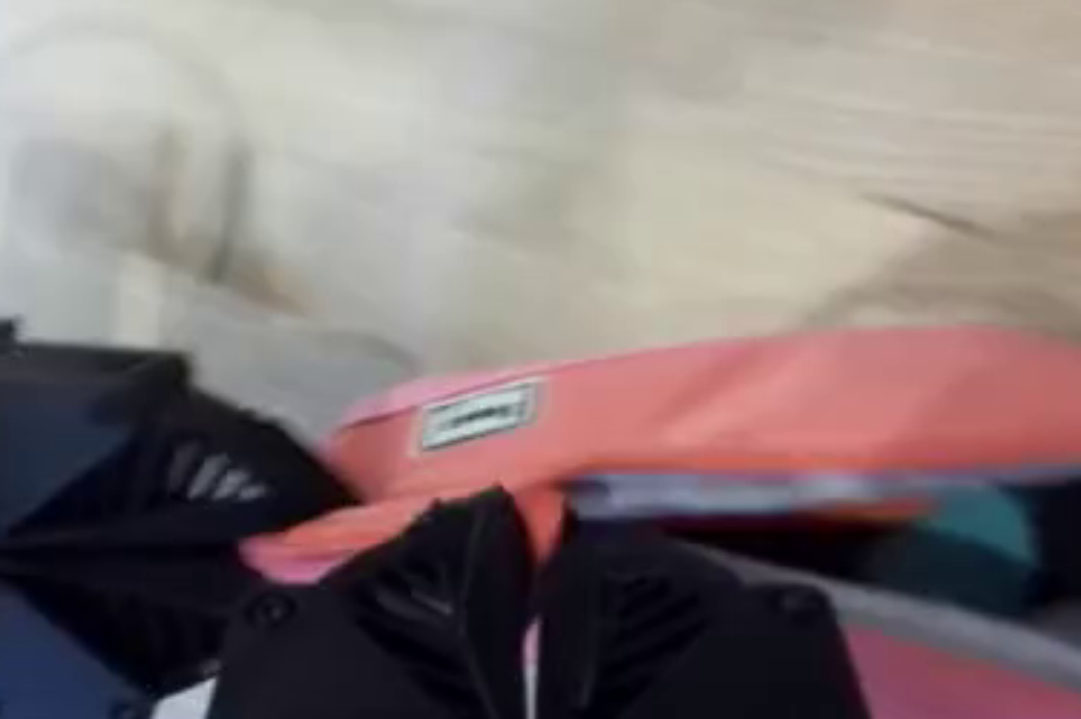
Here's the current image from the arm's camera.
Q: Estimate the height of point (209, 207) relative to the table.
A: Its height is 0.0 inches.
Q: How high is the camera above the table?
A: The camera is at 12.1 inches.
